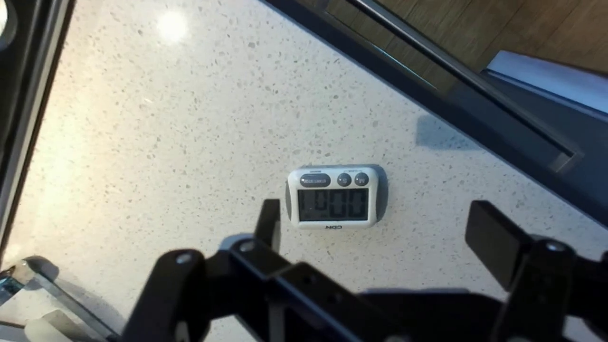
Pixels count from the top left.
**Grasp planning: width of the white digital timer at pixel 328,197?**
7.9 cm

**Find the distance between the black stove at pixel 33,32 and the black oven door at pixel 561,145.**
50.2 cm

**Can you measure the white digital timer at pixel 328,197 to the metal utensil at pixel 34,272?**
31.8 cm

